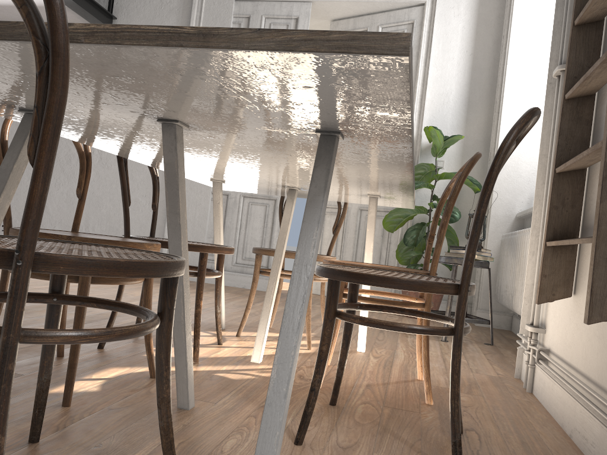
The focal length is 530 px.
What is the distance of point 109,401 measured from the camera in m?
1.47

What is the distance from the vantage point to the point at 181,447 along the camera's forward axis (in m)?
1.22

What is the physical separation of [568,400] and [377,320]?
851 mm

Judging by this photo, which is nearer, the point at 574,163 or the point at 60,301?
the point at 60,301

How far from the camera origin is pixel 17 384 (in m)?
1.52

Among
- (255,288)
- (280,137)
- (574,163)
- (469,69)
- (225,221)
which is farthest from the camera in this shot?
(225,221)

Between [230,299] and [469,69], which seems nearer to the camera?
[230,299]

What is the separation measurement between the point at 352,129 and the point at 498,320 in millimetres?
3565

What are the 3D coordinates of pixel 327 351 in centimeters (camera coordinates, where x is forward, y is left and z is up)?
(135, -6, -31)

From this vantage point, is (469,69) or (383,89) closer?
(383,89)

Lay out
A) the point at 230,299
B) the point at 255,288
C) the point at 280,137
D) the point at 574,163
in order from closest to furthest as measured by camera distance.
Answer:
the point at 280,137
the point at 574,163
the point at 255,288
the point at 230,299

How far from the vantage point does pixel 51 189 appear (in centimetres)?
555

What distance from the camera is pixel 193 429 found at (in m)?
1.34

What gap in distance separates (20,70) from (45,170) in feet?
1.15

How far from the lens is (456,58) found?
4.74 metres

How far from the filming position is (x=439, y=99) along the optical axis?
475 cm

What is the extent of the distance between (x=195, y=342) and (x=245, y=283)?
302cm

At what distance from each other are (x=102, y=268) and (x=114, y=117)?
1.95 ft

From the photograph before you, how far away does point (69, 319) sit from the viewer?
8.38 ft

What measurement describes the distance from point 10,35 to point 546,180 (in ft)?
6.85

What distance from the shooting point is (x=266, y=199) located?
509cm

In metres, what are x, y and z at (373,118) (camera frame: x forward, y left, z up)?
(0.97, -0.13, 0.21)

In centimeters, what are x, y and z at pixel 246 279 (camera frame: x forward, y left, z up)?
(503, 55, -46)
